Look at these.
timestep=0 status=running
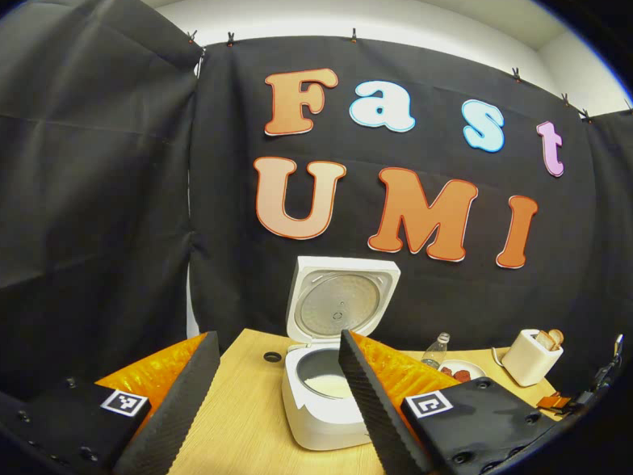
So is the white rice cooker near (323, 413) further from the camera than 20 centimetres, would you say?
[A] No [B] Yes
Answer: [B] Yes
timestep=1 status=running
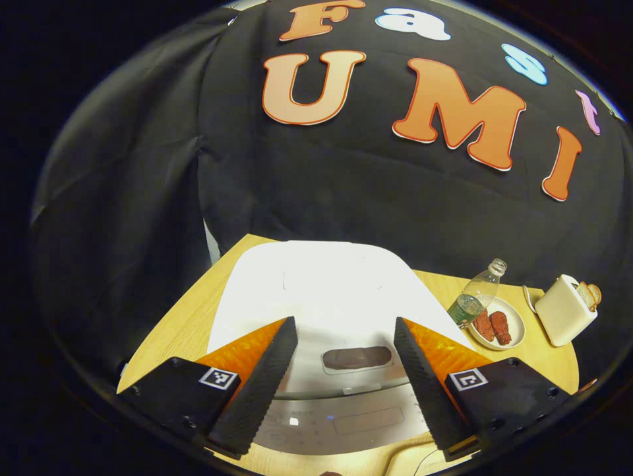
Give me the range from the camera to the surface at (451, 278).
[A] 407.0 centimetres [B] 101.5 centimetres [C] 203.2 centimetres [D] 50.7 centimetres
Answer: [D] 50.7 centimetres
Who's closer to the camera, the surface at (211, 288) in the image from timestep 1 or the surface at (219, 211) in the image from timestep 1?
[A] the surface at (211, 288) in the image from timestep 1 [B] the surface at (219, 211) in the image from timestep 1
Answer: [A] the surface at (211, 288) in the image from timestep 1
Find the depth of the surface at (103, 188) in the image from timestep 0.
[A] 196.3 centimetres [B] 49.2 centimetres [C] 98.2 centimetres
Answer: [B] 49.2 centimetres
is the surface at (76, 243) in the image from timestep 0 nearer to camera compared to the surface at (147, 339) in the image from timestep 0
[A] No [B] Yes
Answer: [B] Yes
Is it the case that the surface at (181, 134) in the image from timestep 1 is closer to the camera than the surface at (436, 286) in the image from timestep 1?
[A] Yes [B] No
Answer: [B] No
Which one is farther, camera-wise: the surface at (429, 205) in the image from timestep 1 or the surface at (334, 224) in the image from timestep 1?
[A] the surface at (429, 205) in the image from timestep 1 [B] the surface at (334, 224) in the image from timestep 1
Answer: [B] the surface at (334, 224) in the image from timestep 1
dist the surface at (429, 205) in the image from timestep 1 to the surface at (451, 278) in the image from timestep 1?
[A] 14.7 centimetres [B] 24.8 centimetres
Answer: [B] 24.8 centimetres
